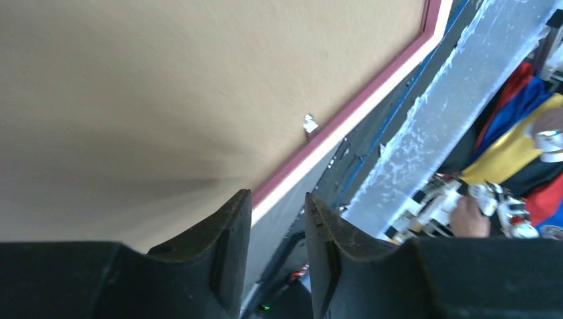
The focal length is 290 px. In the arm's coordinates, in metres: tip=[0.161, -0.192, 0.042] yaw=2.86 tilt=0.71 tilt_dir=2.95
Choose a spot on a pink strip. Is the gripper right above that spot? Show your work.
Pink strip: at (280, 174)
Going straight down, the gripper lands at: (240, 160)
Gap right in the picture ≈ 0.029 m
Gap up in the picture ≈ -0.032 m
Picture right, in the arm's axes = (cos(yaw), sin(yaw)) = (cos(2.86), sin(2.86)) = (-0.961, 0.278)
Picture up, in the arm's axes = (-sin(yaw), cos(yaw)) = (-0.278, -0.961)
Move = gap right × picture right + gap up × picture up = 0.029 × (-0.961, 0.278) + (-0.032) × (-0.278, -0.961) = (-0.019, 0.039) m
Goal = tip + move = (0.161, -0.192) + (-0.019, 0.039) = (0.142, -0.153) m
Distance to move = √((-0.019)² + 0.039²) = 0.043 m
Lined up (within 0.02 m)? 0.043 ≥ 0.02, so no
